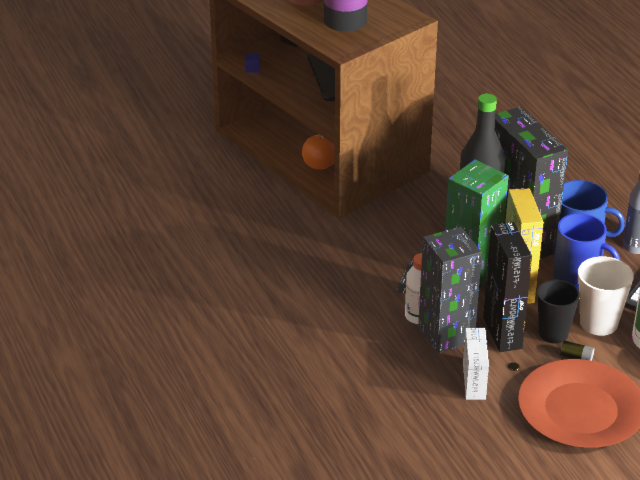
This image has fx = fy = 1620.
farther one between the spot at (471, 75) and the spot at (261, 317) = the spot at (471, 75)
point-to-point distance the cup at (603, 293)–the battery at (576, 351) = 0.3 feet
point-to-point distance the box at (507, 286)–the spot at (28, 406) = 2.5 feet
line length the spot at (465, 328) to the spot at (384, 190) = 1.5 feet
the battery at (576, 351) camera range = 8.6 feet
lens-to-cup at (603, 293) distance = 8.5 feet
the box at (507, 286) z-depth = 8.4 feet
estimated depth of the spot at (321, 53) = 9.0 feet
